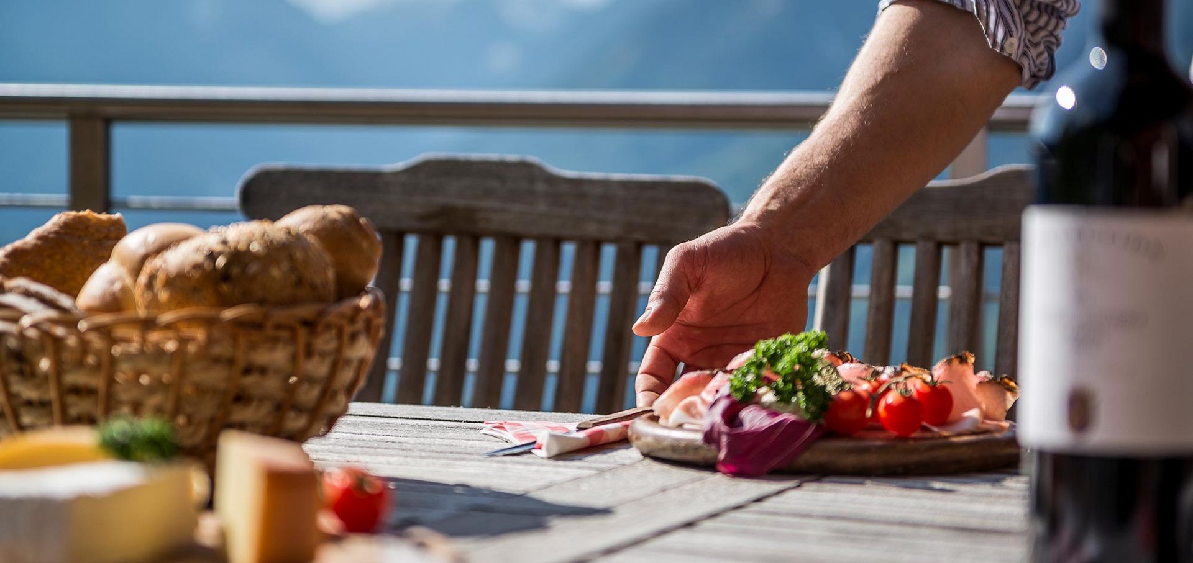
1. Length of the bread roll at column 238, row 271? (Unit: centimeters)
10.7 centimeters
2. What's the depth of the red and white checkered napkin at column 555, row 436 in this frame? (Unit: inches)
42.8 inches
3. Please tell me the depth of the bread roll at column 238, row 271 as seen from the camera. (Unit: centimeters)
91.9 centimeters
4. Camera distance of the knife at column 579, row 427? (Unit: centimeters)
117.3 centimeters
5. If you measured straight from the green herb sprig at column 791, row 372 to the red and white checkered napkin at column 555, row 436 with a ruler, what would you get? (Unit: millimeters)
160 millimeters
